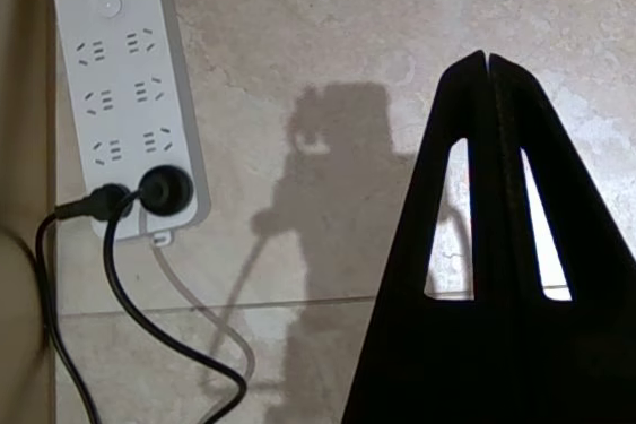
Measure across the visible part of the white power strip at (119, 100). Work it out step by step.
True size ≈ 9.5 cm
Endpoints: (72, 109), (189, 88)
Size in pixels = √((189 - 72)² + (109 - 88)²) = 119 px
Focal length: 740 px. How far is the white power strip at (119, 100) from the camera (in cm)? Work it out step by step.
Distance = focal length × true size / size in pixels = 740 × 9.5 / 119 = 59.1 cm
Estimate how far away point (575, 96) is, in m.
0.623
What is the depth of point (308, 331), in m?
0.606
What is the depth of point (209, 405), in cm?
60.1
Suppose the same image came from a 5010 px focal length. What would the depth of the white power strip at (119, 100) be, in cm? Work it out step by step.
Distance = focal length × true size / size in pixels = 5010 × 9.5 / 119 = 400.0 cm
